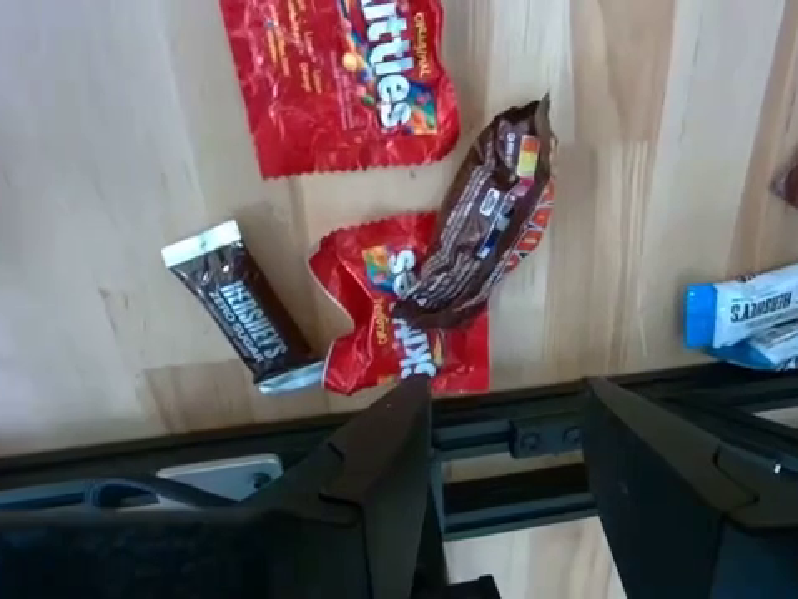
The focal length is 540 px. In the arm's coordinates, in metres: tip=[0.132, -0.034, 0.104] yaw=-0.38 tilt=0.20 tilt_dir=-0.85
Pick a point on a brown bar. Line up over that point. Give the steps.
Brown bar: at (487, 217)
Where the gripper would land: (440, 245)
Gap right in the image ≈ 0.016 m
Gap up in the image ≈ 0.012 m
Image right, in the arm's axes = (cos(yaw), sin(yaw)) = (cos(-0.38), sin(-0.38)) = (0.929, -0.371)
Image up, in the arm's axes = (-sin(yaw), cos(yaw)) = (0.371, 0.929)
Move = gap right × image right + gap up × image up = 0.016 × (0.929, -0.371) + 0.012 × (0.371, 0.929) = (0.019, 0.005) m
Goal = tip + move = (0.132, -0.034) + (0.019, 0.005) = (0.151, -0.029) m
Length of the move = √(0.019² + 0.005²) = 0.01965 m
Lined up before the move (within 0.02 m)? 0.01965 < 0.02, so yes
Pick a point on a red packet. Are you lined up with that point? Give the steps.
Red packet: at (361, 346)
Where the gripper would land: (440, 245)
Gap right in the image ≈ -0.031 m
Gap up in the image ≈ -0.040 m
Image right, in the arm's axes = (cos(yaw), sin(yaw)) = (cos(-0.38), sin(-0.38)) = (0.929, -0.371)
Image up, in the arm's axes = (-sin(yaw), cos(yaw)) = (0.371, 0.929)
Move = gap right × image right + gap up × image up = -0.031 × (0.929, -0.371) + (-0.040) × (0.371, 0.929) = (-0.044, -0.026) m
Goal = tip + move = (0.132, -0.034) + (-0.044, -0.026) = (0.088, -0.060) m
Length of the move = √((-0.044)² + (-0.026)²) = 0.051 m
Lined up (within 0.02 m)? 0.051 ≥ 0.02, so no
